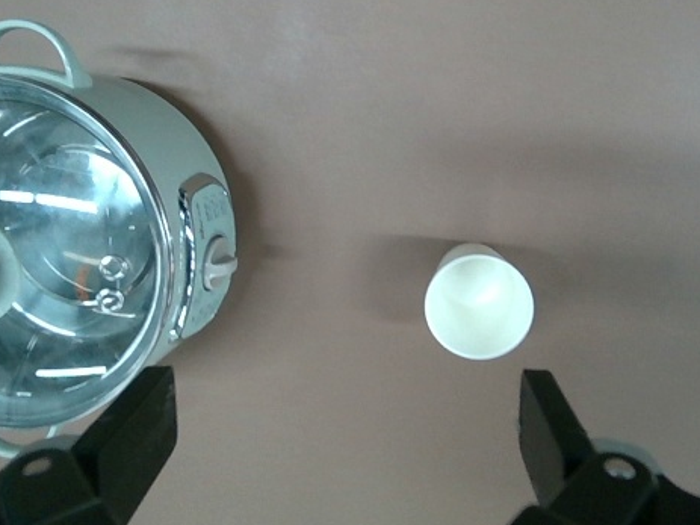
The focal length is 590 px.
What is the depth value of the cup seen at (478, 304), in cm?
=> 42
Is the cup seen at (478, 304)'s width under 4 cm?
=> no
